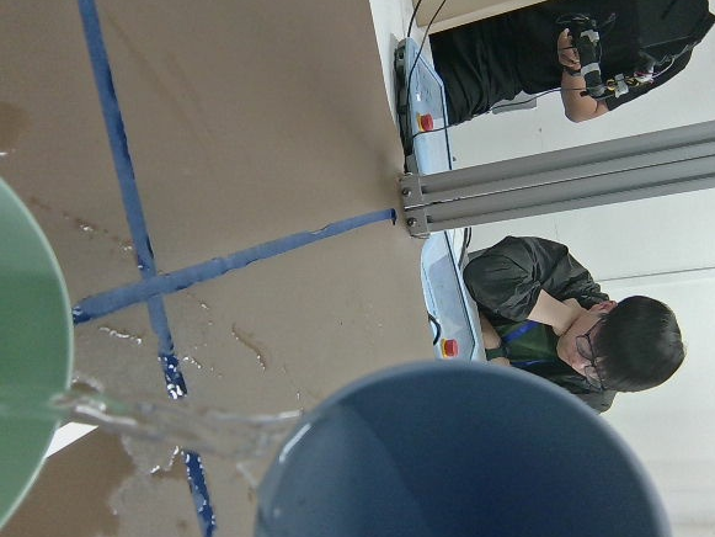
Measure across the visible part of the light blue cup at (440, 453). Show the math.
Physical size: about 10.4 cm
Edges: (278, 453), (631, 453)
Size in pixels = 631 - 278 = 353 px
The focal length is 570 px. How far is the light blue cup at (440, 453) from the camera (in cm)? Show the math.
Depth = focal length * physical size / size in pixels = 570 * 10.4 / 353 = 16.8 cm
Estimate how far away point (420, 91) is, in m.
1.02
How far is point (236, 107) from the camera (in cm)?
35.6
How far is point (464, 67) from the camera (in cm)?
149.6
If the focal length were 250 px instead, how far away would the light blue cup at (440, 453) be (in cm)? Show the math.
Depth = focal length * physical size / size in pixels = 250 * 10.4 / 353 = 7.4 cm
